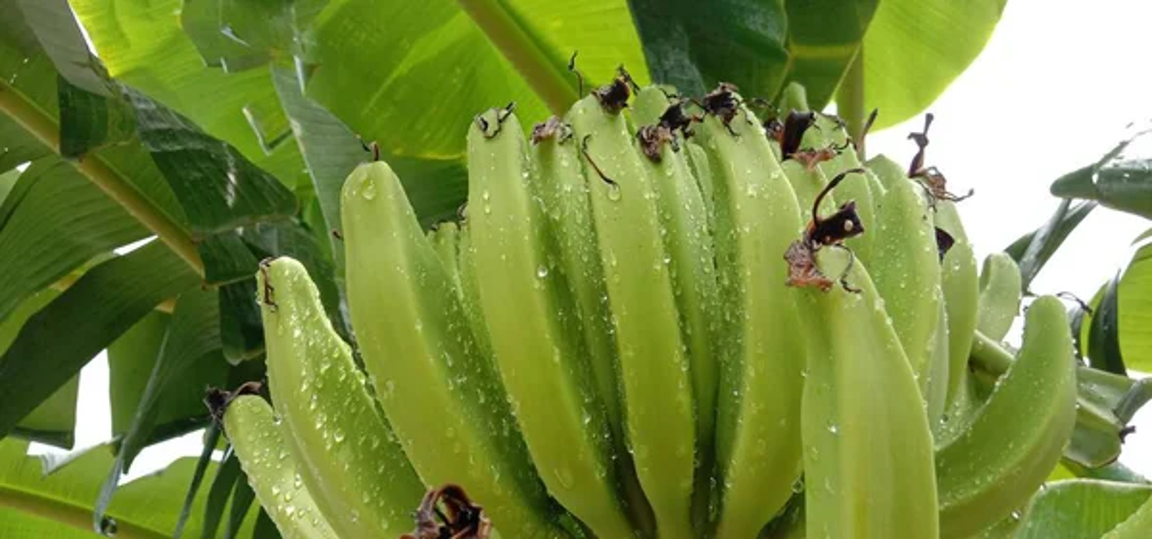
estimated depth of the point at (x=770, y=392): 66.7 cm
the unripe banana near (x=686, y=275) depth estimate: 69.9 cm
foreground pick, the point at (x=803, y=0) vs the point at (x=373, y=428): the point at (x=373, y=428)
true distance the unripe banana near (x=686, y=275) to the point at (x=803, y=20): 22.1 cm
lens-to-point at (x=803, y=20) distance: 87.1 cm
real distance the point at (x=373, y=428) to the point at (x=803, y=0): 31.5 cm
